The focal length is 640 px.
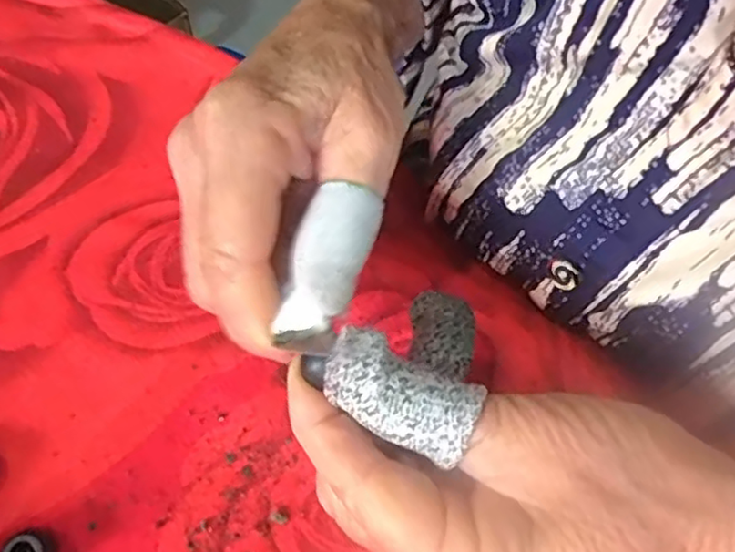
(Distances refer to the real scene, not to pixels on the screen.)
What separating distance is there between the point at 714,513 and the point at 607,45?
0.124m

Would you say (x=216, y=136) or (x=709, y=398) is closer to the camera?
(x=216, y=136)

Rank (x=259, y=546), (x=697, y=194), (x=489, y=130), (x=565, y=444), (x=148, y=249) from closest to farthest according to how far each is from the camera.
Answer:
(x=565, y=444) → (x=697, y=194) → (x=259, y=546) → (x=489, y=130) → (x=148, y=249)

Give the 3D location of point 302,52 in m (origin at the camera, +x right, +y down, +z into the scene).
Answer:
(-0.020, -0.068, 0.191)

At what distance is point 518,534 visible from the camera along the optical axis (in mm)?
157

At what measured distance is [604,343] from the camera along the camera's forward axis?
0.238 m

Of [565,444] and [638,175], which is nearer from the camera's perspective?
[565,444]

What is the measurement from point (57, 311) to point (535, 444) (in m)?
0.180

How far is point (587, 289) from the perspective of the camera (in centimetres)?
22.2

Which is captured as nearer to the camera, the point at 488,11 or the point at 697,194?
the point at 697,194

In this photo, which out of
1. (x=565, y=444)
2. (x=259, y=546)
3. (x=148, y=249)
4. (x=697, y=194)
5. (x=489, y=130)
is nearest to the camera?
(x=565, y=444)

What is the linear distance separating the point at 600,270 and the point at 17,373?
205 mm

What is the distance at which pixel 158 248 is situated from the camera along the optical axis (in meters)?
0.259

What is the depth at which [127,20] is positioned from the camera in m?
0.334

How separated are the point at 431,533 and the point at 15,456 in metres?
0.140

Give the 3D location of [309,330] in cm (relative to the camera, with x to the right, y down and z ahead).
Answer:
(-1.7, 1.5, 18.2)

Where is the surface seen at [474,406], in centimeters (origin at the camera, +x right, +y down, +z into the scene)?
(2.7, 3.3, 16.5)

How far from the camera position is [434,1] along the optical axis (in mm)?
294

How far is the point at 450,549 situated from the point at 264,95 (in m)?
0.127

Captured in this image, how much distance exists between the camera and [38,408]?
8.62 inches

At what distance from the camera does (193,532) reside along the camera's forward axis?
207mm

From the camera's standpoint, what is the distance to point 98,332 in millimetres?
236

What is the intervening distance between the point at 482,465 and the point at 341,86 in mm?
113
